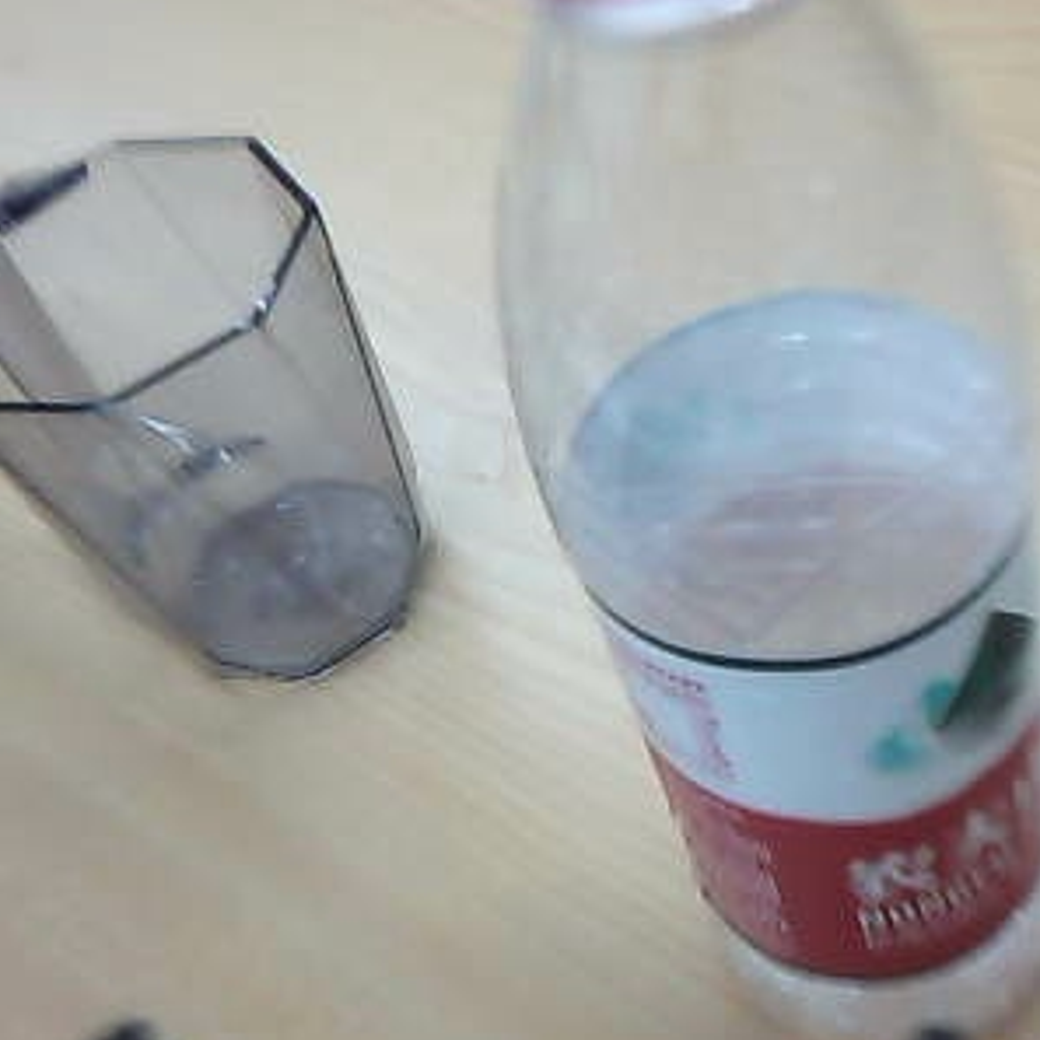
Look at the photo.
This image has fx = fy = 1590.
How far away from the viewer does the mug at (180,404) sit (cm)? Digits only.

29.1

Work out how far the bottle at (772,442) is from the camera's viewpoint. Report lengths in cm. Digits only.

17.0

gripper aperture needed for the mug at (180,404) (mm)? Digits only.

73

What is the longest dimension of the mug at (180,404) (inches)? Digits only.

4.6

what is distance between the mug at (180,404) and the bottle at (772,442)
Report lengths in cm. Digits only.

15.8

